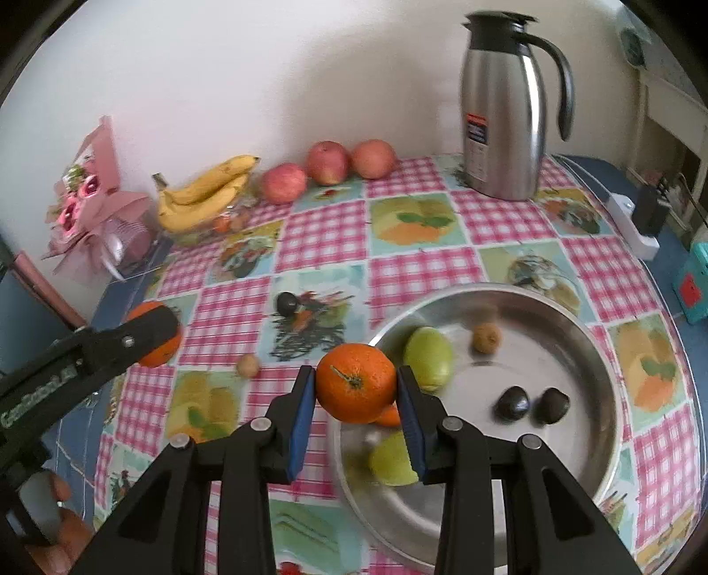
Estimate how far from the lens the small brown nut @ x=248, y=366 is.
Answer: I'd say 24.6 cm.
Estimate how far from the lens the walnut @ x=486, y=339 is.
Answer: I'd say 20.2 cm.
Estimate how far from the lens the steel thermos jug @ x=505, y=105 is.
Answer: I'd say 22.5 cm.
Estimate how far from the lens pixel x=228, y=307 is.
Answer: I'd say 32.5 cm.
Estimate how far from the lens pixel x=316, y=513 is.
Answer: I'd say 16.8 cm.
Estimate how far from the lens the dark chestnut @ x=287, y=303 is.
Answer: I'd say 28.4 cm.
